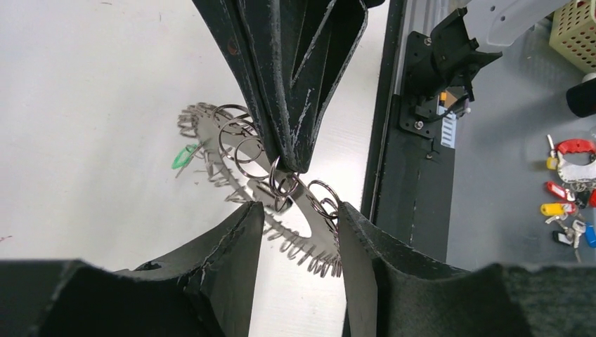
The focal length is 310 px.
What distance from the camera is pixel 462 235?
0.492m

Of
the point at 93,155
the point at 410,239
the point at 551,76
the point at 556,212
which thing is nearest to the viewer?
the point at 93,155

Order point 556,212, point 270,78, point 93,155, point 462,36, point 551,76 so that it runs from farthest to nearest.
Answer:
point 551,76 → point 556,212 → point 462,36 → point 93,155 → point 270,78

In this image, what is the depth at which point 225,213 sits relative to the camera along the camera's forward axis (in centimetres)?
39.5

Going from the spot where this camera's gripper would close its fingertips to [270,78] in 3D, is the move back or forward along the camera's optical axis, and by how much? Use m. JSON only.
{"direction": "back", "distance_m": 0.035}

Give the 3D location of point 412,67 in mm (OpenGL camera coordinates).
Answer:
(188, 175, -514)

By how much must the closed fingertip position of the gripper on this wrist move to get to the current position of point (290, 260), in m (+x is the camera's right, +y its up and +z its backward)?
(-0.013, -0.100, -0.256)

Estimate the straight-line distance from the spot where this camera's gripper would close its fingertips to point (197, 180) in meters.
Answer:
0.279

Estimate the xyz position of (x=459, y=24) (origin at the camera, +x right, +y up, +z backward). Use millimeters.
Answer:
(210, 195, -403)

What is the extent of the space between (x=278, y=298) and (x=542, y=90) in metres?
0.659

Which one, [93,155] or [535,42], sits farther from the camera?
[535,42]

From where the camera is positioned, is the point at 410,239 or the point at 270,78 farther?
the point at 410,239

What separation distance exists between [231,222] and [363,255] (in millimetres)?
50

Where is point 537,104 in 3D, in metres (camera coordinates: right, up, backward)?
(0.473, 0.134, -0.606)

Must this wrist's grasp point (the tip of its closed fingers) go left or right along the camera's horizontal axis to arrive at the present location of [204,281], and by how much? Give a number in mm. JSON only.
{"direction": "left", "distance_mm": 19}

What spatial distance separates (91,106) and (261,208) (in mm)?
353

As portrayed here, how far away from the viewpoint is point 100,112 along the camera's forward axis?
1.244 feet

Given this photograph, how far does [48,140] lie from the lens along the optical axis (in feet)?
1.176

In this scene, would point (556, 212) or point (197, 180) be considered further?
point (556, 212)

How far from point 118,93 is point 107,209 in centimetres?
15.0

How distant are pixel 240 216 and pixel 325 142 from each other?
34.7 centimetres

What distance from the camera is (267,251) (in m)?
0.400

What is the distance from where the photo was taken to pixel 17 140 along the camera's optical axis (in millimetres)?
350

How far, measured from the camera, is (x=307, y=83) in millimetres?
132

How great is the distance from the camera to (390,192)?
0.473 metres

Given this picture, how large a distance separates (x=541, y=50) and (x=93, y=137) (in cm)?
84.4

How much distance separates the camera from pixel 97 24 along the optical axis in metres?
0.402
